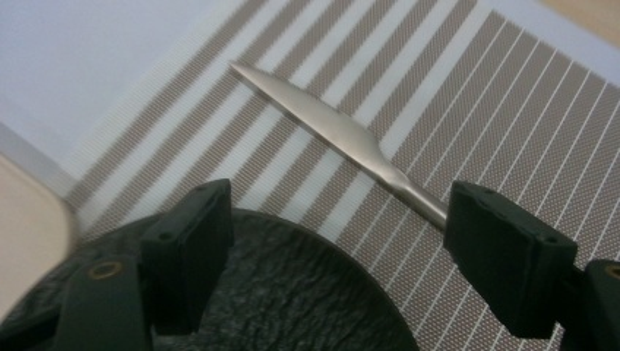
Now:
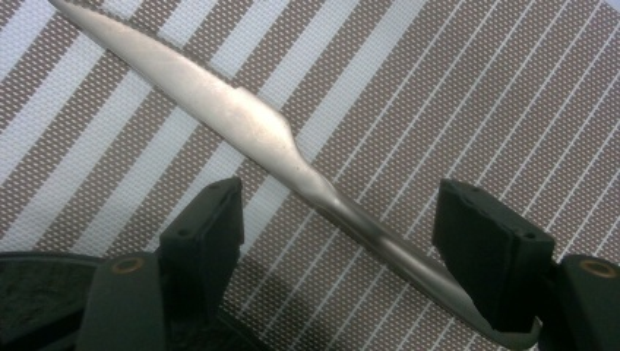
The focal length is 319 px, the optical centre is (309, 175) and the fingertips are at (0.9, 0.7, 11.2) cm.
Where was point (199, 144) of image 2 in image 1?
[313, 149]
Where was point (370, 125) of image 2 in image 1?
[426, 138]
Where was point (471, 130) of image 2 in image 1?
[496, 142]
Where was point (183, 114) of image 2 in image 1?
[302, 131]
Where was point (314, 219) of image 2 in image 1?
[393, 201]
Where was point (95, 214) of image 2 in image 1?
[243, 196]
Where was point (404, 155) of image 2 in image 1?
[451, 159]
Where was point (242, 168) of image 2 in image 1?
[342, 166]
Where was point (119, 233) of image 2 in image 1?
[258, 208]
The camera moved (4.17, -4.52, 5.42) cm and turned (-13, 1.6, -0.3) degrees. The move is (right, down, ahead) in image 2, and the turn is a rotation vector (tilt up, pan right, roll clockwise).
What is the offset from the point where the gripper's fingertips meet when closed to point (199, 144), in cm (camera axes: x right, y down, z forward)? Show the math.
Match in image 1: (313, 149)
Lens distortion: small
Without the rotation = (313, 149) rotated by (13, -1.6, 0.3) degrees = (304, 73)
Disparity in x = 304 − 199 = 105 px
Pixels from centre = 304 − 309 = -5 px
Depth = (focal length × move right − pixels from centre × move ahead) ÷ disparity = (319 × 4.17 − (-5) × 5.42) ÷ 105 = (1330.23 − (-27.1)) ÷ 105 = 1357.33 ÷ 105 = 12.9 cm
Right of the camera = (x − centre x) × depth ÷ focal length = (199 − 309) × 12.9 ÷ 319 = -4.4 cm
Down from the camera = (y − centre y) × depth ÷ focal length = (144 − 175) × 12.9 ÷ 319 = -1.3 cm
From the fingertips = (right, down, depth) − fingertips = (-4.4, -1.3, 12.9) − (0.9, 0.7, 11.2) = (-5.3, -2.0, 1.7) cm
Between the fingers? no
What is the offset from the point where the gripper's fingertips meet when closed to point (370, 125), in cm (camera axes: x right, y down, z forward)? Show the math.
Match in image 1: (426, 138)
Lens distortion: small
Without the rotation = (426, 138) rotated by (13, -1.6, 0.3) degrees = (422, 63)
Disparity in y = 63 − 125 = -62 px
Pixels from centre = 63 − 175 = -112 px
Depth = (focal length × move down − pixels from centre × move ahead) ÷ disparity = (319 × (-4.52) − (-112) × 5.42) ÷ (-62) = (-1441.88 − (-607.04)) ÷ (-62) = -834.84 ÷ (-62) = 13.5 cm
Right of the camera = (x − centre x) × depth ÷ focal length = (370 − 309) × 13.5 ÷ 319 = 2.6 cm
Down from the camera = (y − centre y) × depth ÷ focal length = (125 − 175) × 13.5 ÷ 319 = -2.1 cm
From the fingertips = (right, down, depth) − fingertips = (2.6, -2.1, 13.5) − (0.9, 0.7, 11.2) = (1.7, -2.8, 2.3) cm
Between the fingers? no
